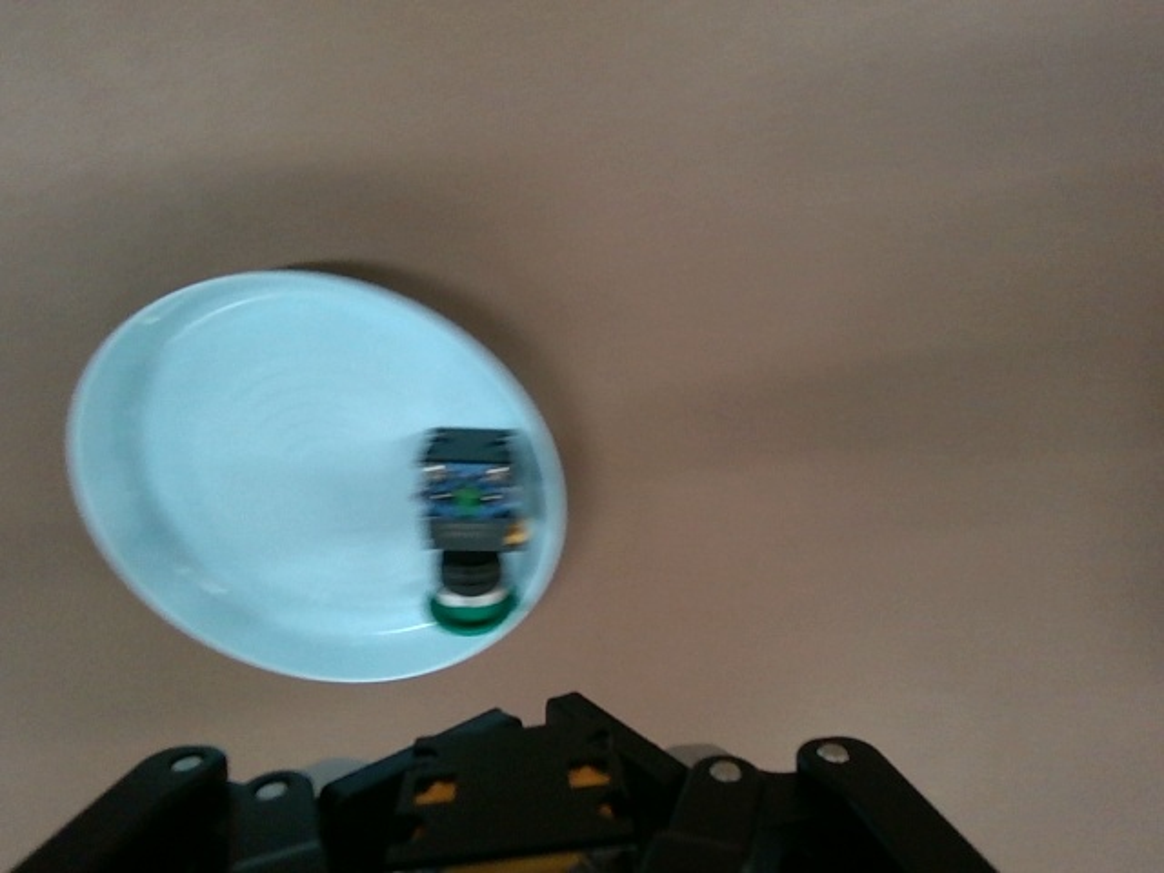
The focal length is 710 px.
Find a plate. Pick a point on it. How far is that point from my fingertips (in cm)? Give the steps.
Where the fingertips would meet: at (543, 710), depth ≈ 16.4 cm
Plate: at (251, 417), depth ≈ 27.3 cm
Ahead = object depth − fingertip depth = 27.3 − 16.4 = 10.9 cm
Right of the fingertips ≈ -12.0 cm
Down from the fingertips ≈ -7.3 cm
Total distance = √(ahead² + right² + down²) = √(10.9² + (-12.0)² + (-7.3)²) = 17.8 cm
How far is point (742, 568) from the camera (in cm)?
31.1
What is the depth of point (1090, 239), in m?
0.25
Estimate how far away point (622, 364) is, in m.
0.27
